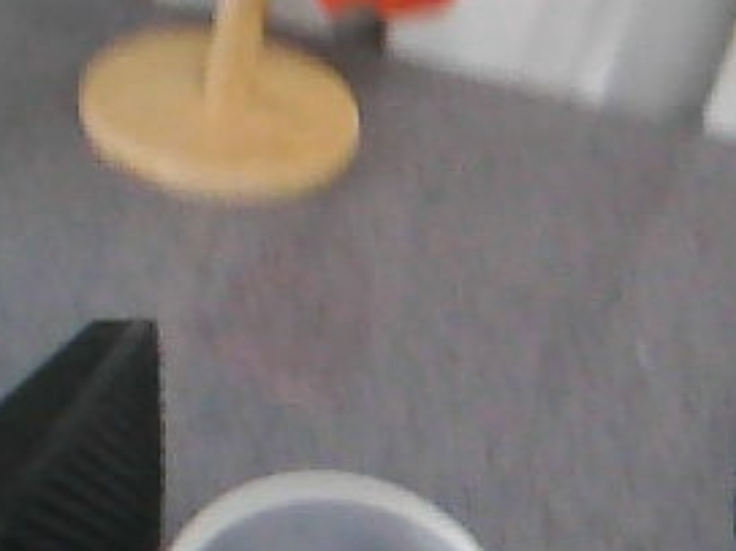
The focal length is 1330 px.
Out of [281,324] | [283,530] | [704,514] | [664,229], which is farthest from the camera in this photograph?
[664,229]

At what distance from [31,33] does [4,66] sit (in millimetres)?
34

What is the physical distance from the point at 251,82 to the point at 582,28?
191 millimetres

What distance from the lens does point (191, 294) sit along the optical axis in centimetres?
55.1

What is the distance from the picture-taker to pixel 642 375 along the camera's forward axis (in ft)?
1.859

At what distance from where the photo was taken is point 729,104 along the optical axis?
724 millimetres

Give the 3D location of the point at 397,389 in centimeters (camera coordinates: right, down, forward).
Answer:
(1.2, 4.4, 53.3)

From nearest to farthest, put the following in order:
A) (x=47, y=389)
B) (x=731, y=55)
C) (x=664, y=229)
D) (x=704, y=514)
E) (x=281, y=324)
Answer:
(x=47, y=389)
(x=704, y=514)
(x=281, y=324)
(x=664, y=229)
(x=731, y=55)

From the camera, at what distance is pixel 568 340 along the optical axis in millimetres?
576

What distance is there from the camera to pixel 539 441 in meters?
0.526

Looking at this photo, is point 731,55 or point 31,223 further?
point 731,55

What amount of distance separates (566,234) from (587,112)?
0.117 metres

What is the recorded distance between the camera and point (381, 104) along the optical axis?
0.692 meters

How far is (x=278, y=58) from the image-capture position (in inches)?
27.09

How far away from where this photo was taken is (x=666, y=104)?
0.743 meters

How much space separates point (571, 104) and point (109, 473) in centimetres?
65.0

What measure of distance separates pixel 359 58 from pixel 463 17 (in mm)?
61

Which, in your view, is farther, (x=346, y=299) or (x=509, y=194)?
(x=509, y=194)

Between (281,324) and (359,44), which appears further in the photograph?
(359,44)

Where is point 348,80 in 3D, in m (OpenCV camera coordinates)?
(-0.010, -0.103, 0.704)

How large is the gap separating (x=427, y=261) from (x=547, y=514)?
140 mm

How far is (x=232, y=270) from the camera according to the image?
567mm

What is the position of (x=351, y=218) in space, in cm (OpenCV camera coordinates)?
(-0.7, -2.6, 61.1)
